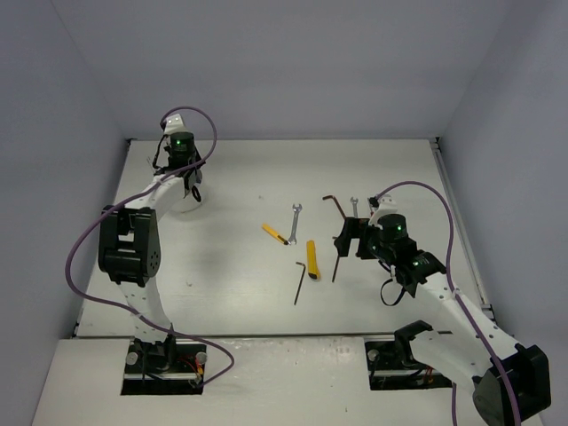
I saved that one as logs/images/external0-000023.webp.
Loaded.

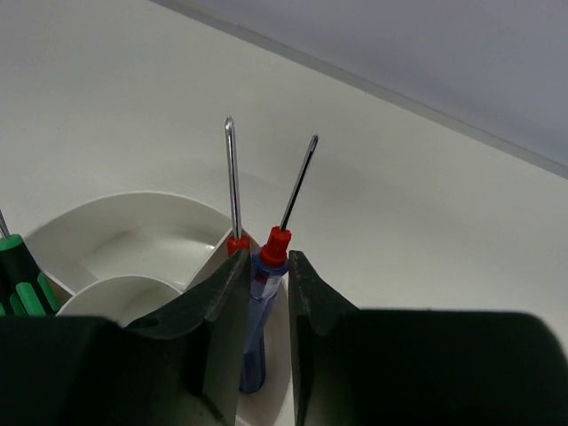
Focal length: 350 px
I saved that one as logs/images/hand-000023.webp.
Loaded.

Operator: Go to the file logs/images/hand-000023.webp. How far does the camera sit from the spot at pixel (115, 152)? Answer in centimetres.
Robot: 27.0 centimetres
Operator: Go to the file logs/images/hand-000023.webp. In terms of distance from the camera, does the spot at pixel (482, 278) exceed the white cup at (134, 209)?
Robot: Yes
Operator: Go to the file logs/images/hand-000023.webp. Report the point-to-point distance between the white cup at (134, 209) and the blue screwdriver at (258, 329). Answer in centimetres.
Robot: 9.9 centimetres
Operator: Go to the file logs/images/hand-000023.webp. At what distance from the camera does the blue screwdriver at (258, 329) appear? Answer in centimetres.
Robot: 17.7 centimetres
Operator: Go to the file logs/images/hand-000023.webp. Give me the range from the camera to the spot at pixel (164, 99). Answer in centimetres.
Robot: 28.8 centimetres
